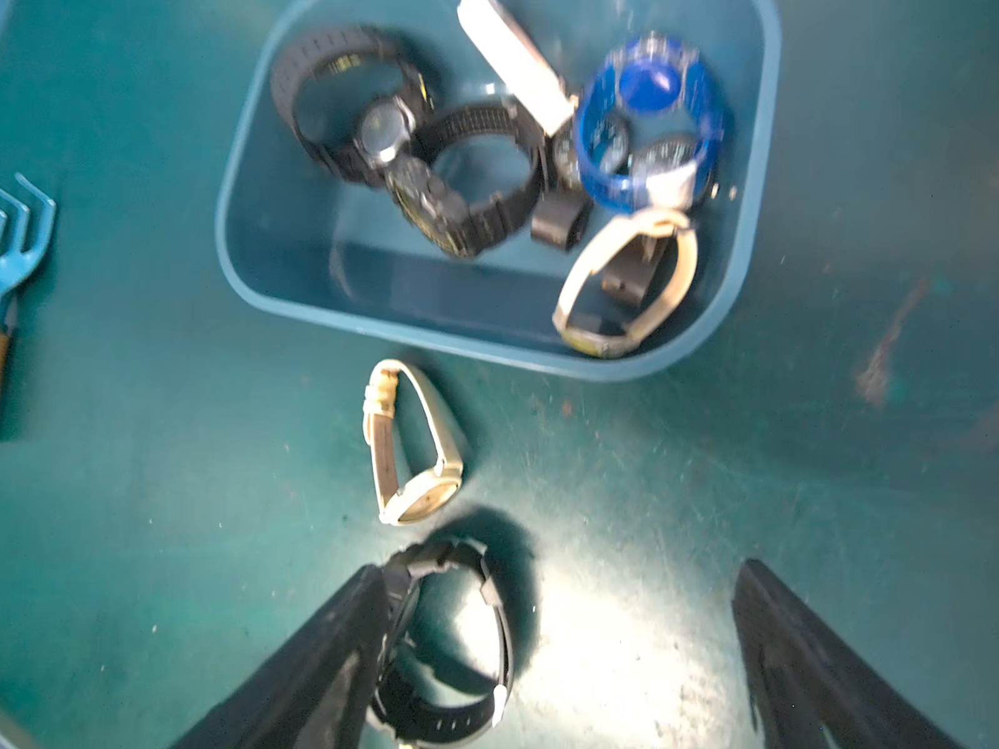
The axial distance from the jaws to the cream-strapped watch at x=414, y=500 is 3.4 in.
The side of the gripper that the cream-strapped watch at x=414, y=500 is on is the left.
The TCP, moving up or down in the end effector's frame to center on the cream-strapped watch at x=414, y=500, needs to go 2.1 in down.
